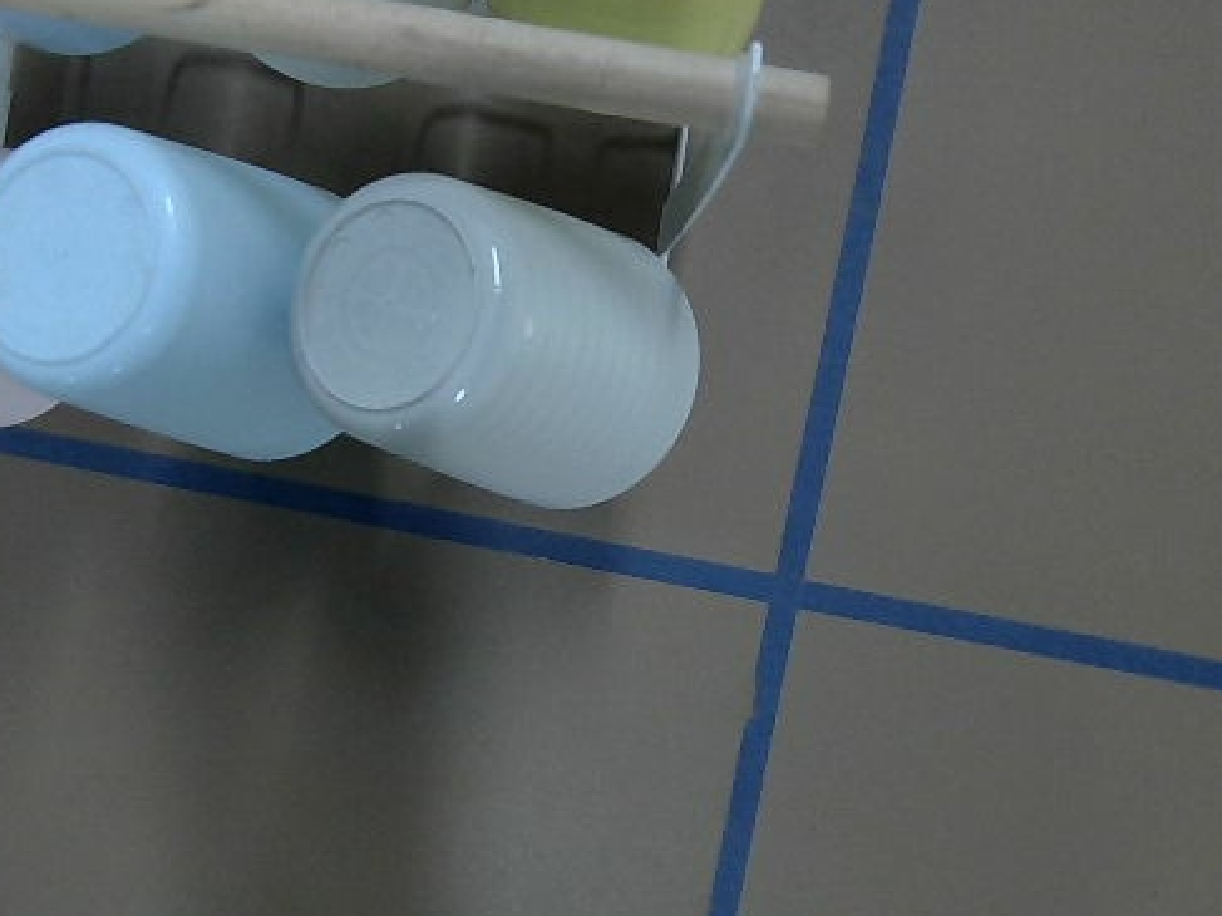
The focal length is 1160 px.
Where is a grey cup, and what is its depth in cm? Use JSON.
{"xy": [495, 357], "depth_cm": 23.0}
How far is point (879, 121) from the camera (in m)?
0.392
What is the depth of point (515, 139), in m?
0.390
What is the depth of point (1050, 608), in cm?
39.2
